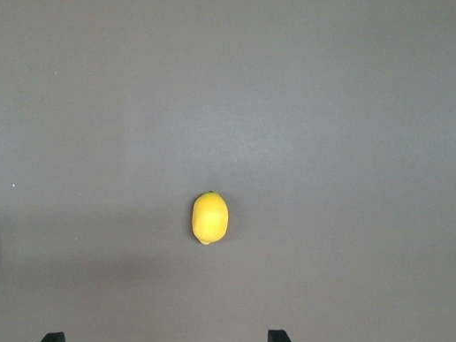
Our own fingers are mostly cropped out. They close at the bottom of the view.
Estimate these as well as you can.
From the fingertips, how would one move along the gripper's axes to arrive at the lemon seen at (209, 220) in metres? right by 0.048 / up by 0.001 / forward by 0.397
